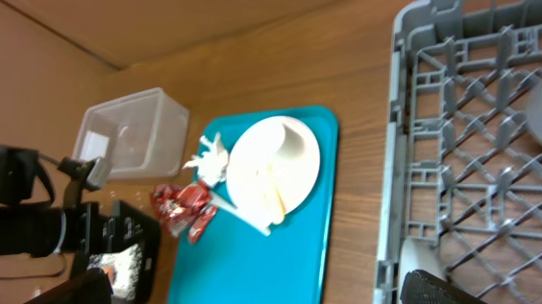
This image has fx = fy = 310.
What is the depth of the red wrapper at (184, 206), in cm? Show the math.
Real size ≈ 12.4 cm
Opposite edges: (155, 189), (209, 222)
Apparent size = √((209 - 155)² + (222 - 189)²) = 63 px
Depth = focal length · real size / apparent size = 310 · 12.4 / 63 = 61.0 cm
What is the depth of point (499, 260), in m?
0.353
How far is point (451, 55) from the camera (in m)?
0.389
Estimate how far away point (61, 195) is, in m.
0.968
